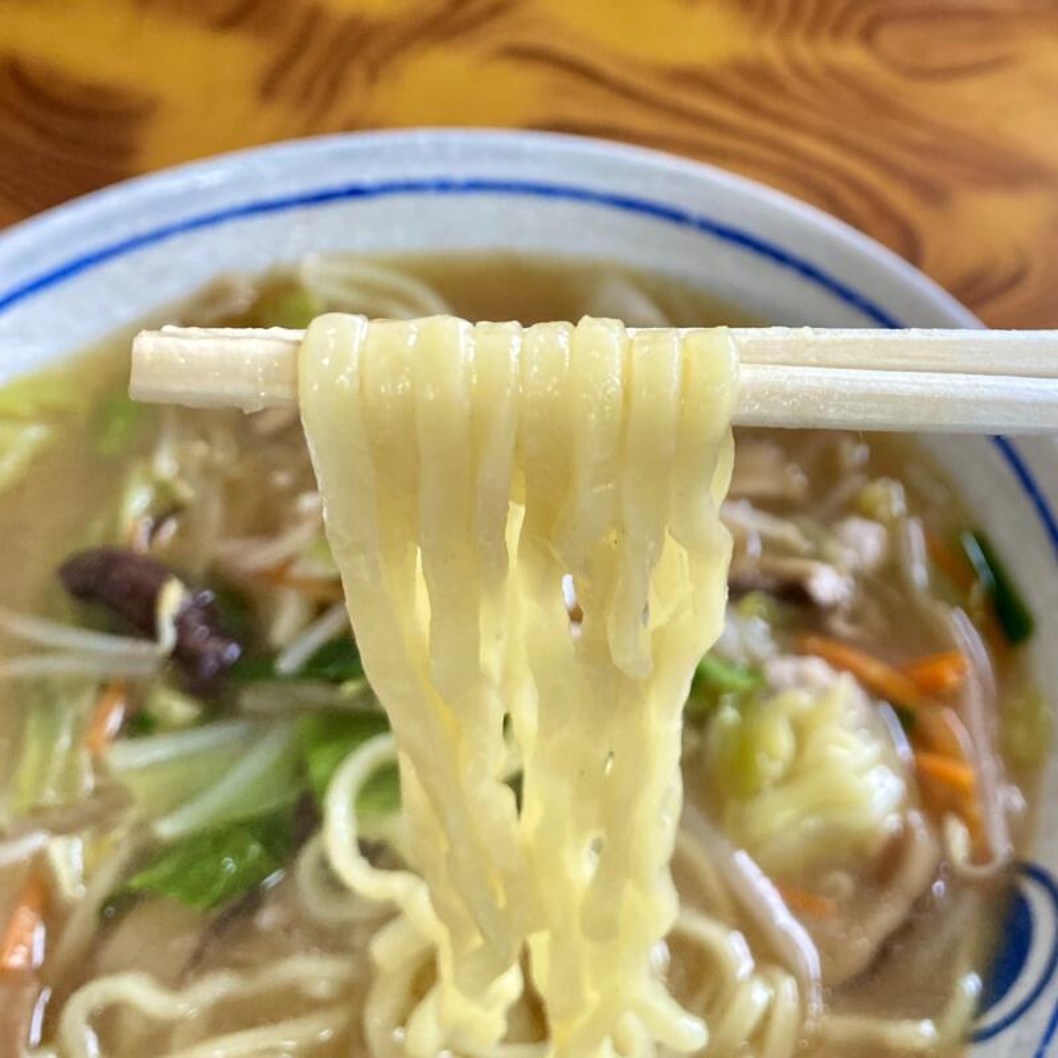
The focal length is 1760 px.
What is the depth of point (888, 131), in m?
0.34
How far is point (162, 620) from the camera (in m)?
0.28
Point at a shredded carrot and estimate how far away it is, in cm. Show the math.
Position in the image: (865, 669)
Endpoints: (800, 636), (921, 700)
Apparent size = √((921 - 800)² + (700 - 636)²) = 137 px
Actual size ≈ 2.2 cm
Distance from the camera = focal length × actual size / apparent size = 1760 × 2.2 / 137 = 28.3 cm
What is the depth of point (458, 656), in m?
0.20
